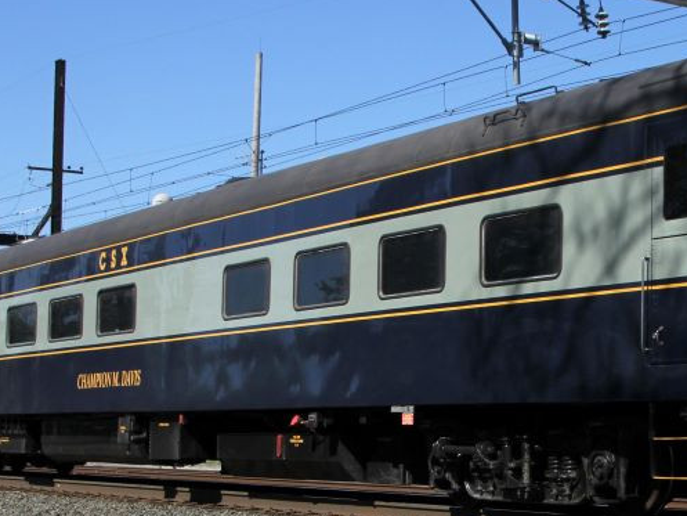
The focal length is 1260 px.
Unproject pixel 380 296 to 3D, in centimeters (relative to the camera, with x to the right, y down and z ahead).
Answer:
(37, 38, 1233)

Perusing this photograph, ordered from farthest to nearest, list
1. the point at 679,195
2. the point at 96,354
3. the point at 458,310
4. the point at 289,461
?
the point at 96,354 → the point at 289,461 → the point at 458,310 → the point at 679,195

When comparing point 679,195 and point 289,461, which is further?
point 289,461

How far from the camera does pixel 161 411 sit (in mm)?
15751

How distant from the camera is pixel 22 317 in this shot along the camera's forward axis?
1914 cm

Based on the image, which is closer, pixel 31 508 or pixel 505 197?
pixel 505 197

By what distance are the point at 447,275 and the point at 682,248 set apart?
2646mm

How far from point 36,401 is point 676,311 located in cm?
1160

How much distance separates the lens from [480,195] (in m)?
11.3

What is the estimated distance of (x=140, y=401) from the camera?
1616cm

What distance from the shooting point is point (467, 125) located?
468 inches

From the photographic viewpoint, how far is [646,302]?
31.9 feet

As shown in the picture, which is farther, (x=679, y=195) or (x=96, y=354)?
(x=96, y=354)

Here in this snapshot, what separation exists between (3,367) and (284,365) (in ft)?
24.7

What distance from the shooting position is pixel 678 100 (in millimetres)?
9660

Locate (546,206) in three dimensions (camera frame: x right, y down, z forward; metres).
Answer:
(1.72, -0.43, 10.61)

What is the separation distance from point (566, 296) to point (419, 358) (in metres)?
1.92

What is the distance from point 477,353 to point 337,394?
211 centimetres

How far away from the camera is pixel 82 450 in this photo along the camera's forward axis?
1811cm

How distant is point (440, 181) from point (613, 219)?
222 centimetres

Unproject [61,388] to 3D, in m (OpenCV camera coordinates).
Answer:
(-4.00, 1.85, 17.91)

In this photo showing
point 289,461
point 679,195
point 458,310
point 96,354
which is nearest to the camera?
point 679,195

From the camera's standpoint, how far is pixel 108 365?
16853mm
